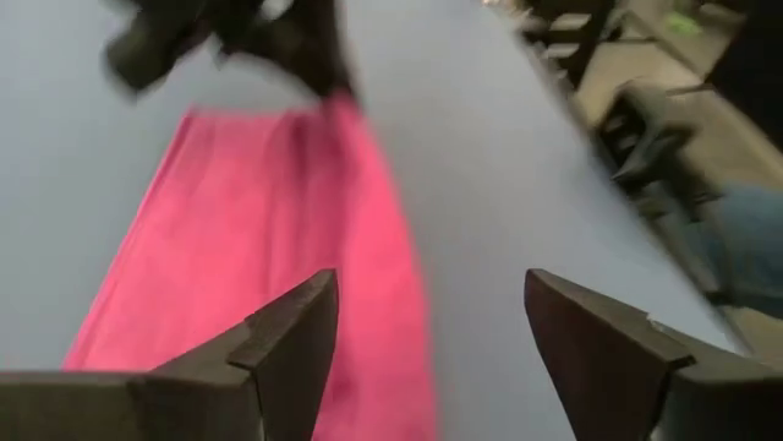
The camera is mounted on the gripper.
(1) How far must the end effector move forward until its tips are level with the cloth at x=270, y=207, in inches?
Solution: Counting only the direction the gripper points, the cloth at x=270, y=207 is ahead of the jaw tips by 4.9 in.
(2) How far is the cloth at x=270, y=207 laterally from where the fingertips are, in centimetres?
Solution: With respect to the gripper tips, the lateral displacement of the cloth at x=270, y=207 is 8.3 cm left.
